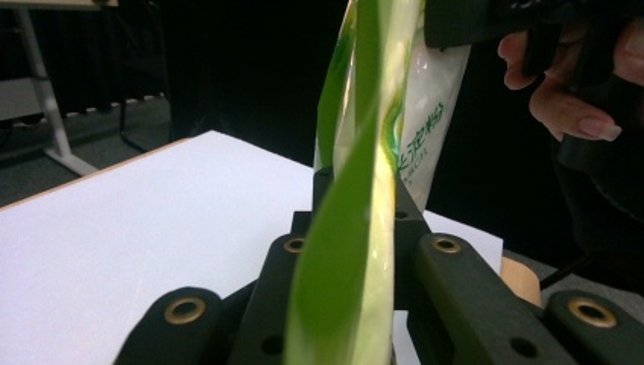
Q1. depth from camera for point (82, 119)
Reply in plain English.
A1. By my estimate, point (82, 119) is 1.93 metres from the camera.

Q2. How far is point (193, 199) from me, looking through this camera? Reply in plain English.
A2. The z-distance from the camera to point (193, 199) is 0.42 metres.

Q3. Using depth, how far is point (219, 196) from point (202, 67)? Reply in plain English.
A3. The distance of point (219, 196) from point (202, 67) is about 1.08 metres.

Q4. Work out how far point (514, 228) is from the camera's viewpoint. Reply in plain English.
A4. Point (514, 228) appears at a camera distance of 1.12 metres.

